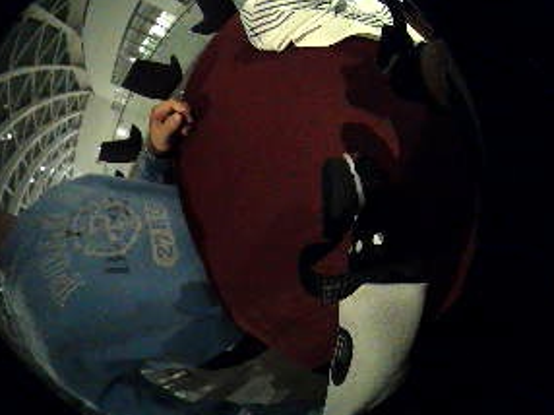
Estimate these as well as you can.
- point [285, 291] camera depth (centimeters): 13.9
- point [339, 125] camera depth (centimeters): 11.6
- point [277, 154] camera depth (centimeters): 14.4
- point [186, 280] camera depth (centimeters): 17.6
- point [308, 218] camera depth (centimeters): 13.0
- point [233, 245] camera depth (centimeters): 17.2
